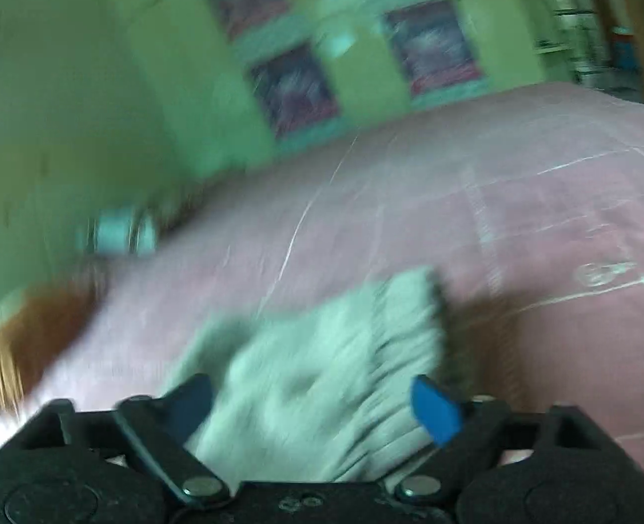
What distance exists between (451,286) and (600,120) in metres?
0.57

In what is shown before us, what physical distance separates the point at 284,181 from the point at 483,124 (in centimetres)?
57.6

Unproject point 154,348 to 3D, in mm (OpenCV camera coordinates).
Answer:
(-260, 131, 523)

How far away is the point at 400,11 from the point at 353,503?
1947 mm

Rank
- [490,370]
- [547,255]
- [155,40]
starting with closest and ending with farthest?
1. [490,370]
2. [547,255]
3. [155,40]

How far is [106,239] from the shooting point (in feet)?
3.53

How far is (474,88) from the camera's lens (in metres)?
1.62

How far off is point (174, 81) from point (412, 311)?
2.10 metres

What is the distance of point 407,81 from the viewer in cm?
167.1

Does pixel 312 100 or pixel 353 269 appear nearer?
pixel 353 269

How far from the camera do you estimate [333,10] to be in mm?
1531

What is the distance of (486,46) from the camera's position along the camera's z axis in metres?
1.49

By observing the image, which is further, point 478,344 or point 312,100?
point 312,100

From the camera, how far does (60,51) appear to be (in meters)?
1.25

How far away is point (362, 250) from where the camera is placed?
1.686 feet

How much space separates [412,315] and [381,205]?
1.288 ft

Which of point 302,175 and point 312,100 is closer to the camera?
point 302,175

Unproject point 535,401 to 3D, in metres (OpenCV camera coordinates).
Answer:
(0.146, 0.091, 0.210)

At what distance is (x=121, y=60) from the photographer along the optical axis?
5.410 ft

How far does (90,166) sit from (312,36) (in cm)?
122.3

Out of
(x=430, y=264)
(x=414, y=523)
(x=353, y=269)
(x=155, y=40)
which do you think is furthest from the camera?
(x=155, y=40)

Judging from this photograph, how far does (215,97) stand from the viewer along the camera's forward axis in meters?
1.86

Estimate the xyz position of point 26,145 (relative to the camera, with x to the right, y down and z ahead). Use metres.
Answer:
(-1.168, -0.498, 1.074)
